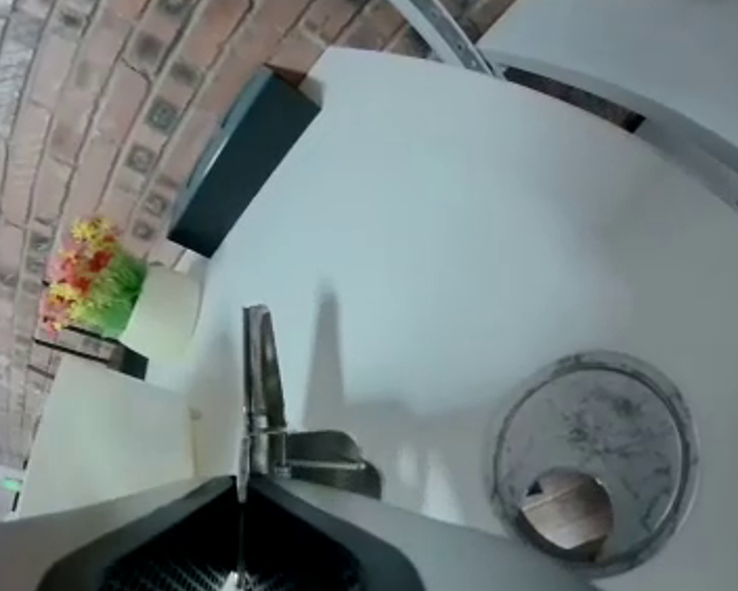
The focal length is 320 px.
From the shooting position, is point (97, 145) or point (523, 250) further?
point (97, 145)

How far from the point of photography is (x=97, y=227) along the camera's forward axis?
262mm

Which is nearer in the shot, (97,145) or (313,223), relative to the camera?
(313,223)

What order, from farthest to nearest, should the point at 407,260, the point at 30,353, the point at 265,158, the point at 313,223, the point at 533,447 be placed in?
1. the point at 30,353
2. the point at 265,158
3. the point at 313,223
4. the point at 407,260
5. the point at 533,447

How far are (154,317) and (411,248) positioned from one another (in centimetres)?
29.7

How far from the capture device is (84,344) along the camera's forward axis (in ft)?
1.856

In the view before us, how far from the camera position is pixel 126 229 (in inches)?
17.50

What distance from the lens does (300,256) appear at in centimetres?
23.5

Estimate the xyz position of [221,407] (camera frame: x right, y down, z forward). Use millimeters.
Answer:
(-114, 91, 223)

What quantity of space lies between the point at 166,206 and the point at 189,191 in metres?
0.160

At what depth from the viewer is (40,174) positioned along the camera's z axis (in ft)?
1.041

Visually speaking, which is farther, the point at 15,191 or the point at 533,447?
the point at 15,191

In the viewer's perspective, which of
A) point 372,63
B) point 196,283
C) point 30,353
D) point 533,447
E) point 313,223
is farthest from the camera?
point 30,353

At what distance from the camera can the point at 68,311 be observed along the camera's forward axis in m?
0.222

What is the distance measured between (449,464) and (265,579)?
7.6cm

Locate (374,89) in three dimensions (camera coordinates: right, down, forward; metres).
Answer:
(0.014, -0.174, 0.258)

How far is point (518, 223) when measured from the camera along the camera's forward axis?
13.5 cm

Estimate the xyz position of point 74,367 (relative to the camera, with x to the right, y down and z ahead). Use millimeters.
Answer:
(-205, 50, 155)

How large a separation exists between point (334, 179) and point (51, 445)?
272 mm

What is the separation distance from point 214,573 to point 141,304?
0.312 m

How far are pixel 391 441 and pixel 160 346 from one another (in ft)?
1.032

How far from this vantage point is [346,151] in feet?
0.814

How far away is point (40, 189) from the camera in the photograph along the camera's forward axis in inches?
12.96
